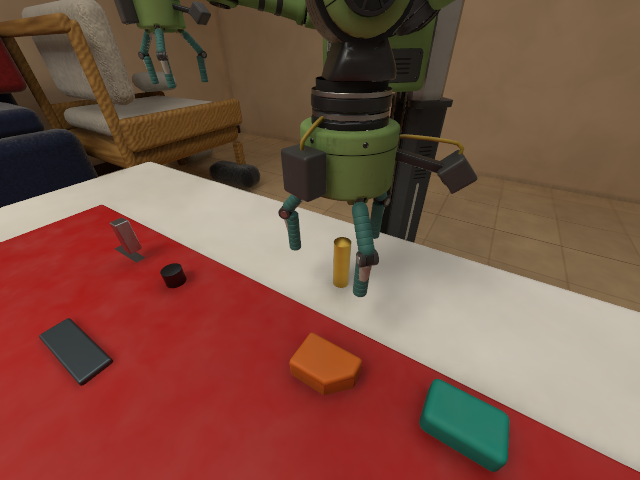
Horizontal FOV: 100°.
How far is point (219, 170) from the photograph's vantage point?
227.0 cm

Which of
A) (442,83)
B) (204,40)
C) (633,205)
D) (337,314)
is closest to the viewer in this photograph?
(337,314)

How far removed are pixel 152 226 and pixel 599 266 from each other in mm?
2084

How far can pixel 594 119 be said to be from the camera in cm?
192.4

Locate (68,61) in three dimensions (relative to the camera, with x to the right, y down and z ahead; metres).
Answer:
(-1.446, -1.026, 1.537)

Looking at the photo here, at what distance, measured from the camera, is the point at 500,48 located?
78.62 inches

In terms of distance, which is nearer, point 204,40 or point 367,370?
point 367,370

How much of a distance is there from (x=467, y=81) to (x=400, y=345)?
8.614ft

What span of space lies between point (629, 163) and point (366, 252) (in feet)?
9.38

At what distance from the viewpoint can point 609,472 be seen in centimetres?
20.0

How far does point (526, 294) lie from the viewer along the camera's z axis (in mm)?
353

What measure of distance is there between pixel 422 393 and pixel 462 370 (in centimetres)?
5.7

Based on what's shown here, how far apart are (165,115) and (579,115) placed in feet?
9.36

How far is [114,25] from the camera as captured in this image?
7.719 ft

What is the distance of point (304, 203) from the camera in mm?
2083

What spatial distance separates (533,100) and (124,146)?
2840mm

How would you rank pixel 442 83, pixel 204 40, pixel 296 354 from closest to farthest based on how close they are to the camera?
pixel 296 354 < pixel 442 83 < pixel 204 40

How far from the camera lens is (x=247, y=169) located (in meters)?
2.21

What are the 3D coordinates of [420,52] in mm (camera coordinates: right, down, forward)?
(200, -374, 533)

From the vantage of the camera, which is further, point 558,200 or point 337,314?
point 558,200

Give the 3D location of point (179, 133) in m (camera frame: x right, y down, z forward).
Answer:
(-0.898, -0.681, 1.708)

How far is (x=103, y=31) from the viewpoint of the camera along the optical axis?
4.420 feet
